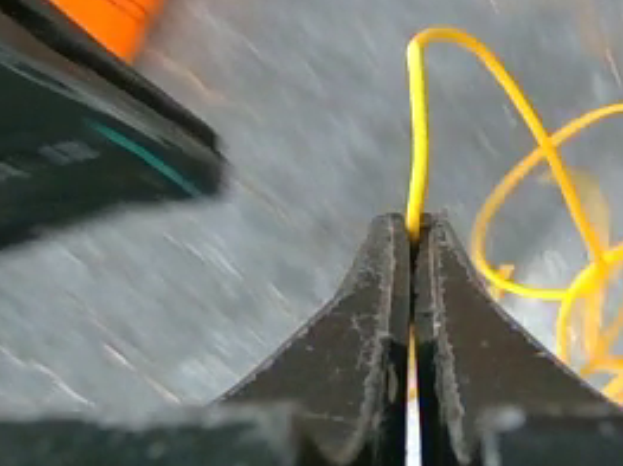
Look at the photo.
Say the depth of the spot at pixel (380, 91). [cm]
39.7 cm.

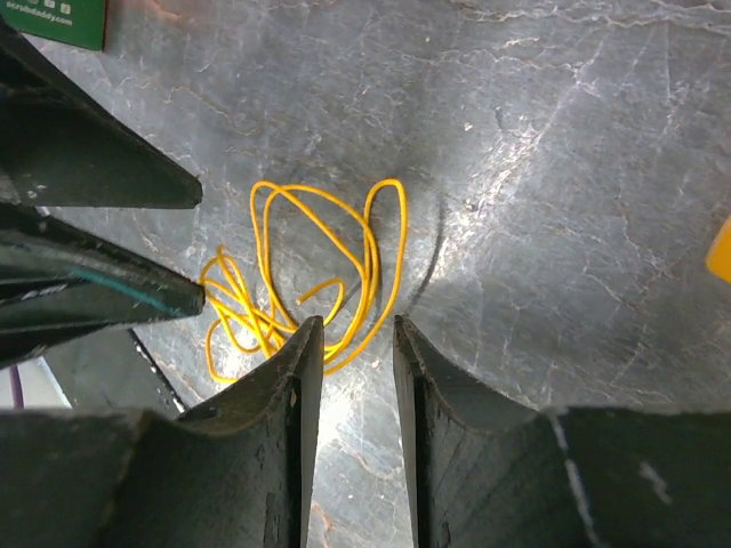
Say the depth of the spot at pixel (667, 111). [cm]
11.6 cm.

